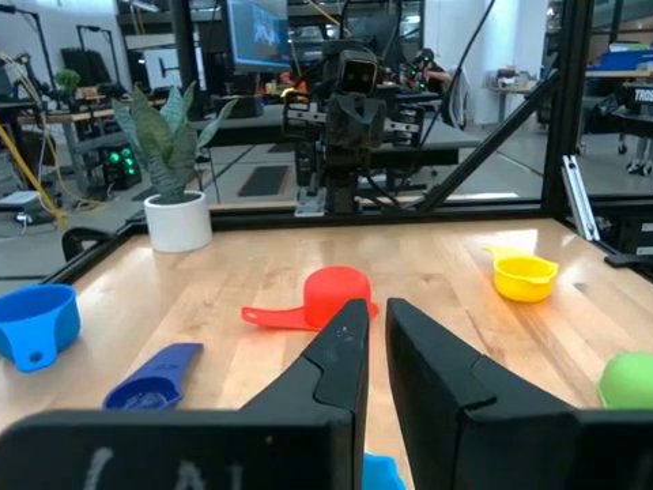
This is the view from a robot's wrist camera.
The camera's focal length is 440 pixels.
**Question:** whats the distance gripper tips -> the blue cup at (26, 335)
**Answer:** Roughly 0.418 meters

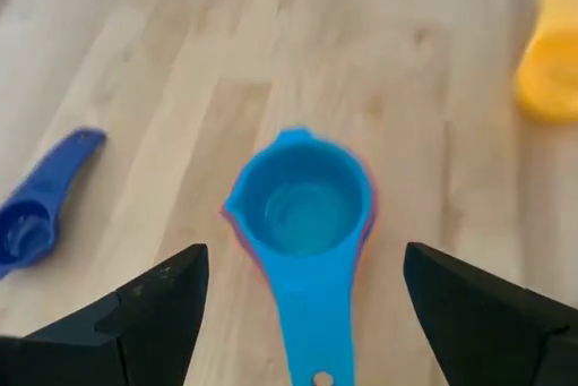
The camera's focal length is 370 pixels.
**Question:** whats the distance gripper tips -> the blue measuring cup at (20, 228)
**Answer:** Roughly 0.258 meters

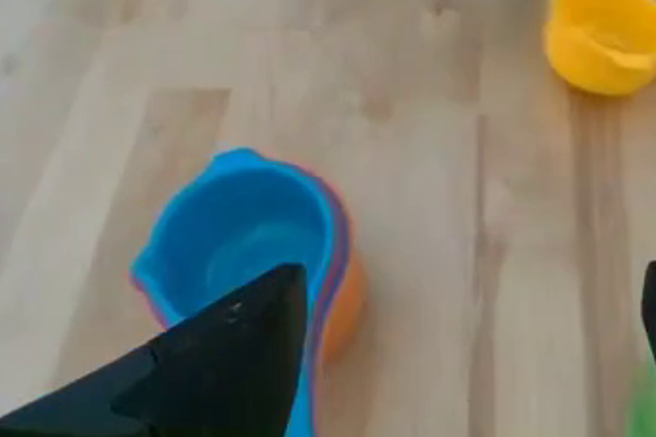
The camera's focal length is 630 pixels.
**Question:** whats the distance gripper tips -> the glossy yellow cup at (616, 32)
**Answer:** Roughly 0.265 meters

